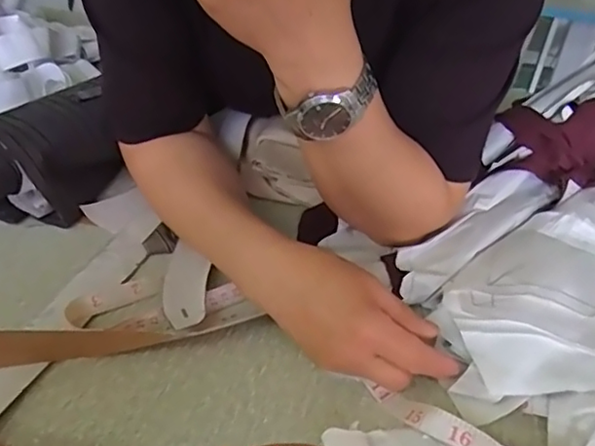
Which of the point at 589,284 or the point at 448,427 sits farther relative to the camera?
the point at 589,284

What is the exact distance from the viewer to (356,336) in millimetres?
388

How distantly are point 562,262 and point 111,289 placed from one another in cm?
35.5

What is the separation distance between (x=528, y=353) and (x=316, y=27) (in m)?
0.26

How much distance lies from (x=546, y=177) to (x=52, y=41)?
610 millimetres

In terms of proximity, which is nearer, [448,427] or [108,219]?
[448,427]

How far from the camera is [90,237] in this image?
53.5 cm

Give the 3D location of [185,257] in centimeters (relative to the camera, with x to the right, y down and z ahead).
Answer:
(-9.4, 2.9, 51.0)

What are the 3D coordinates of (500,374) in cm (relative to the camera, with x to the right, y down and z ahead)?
(13.5, 10.1, 40.6)

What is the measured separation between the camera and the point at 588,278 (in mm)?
466

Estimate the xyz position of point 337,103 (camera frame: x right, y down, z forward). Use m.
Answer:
(0.024, -0.073, 0.368)

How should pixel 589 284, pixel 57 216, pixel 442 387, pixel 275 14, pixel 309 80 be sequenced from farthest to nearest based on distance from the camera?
1. pixel 57 216
2. pixel 589 284
3. pixel 442 387
4. pixel 309 80
5. pixel 275 14

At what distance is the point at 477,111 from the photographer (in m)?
0.48

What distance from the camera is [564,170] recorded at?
537mm

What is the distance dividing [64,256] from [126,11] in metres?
0.21

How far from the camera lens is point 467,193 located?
20.74 inches

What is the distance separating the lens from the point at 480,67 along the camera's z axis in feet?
1.51

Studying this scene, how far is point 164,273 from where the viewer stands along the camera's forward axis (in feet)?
1.64

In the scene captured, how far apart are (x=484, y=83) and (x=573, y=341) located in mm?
203

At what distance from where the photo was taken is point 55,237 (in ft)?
1.75

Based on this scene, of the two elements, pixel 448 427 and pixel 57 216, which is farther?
pixel 57 216

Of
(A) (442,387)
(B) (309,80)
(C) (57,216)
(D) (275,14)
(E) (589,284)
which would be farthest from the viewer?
(C) (57,216)

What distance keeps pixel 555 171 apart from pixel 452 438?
0.891ft
